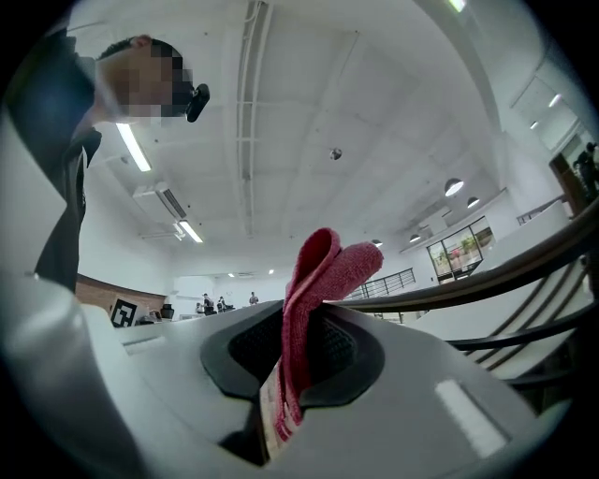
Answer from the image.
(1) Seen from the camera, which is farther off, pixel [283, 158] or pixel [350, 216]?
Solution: Pixel [350, 216].
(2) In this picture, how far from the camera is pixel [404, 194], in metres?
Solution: ~3.90 m.
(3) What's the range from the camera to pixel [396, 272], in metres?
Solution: ~5.92 m.
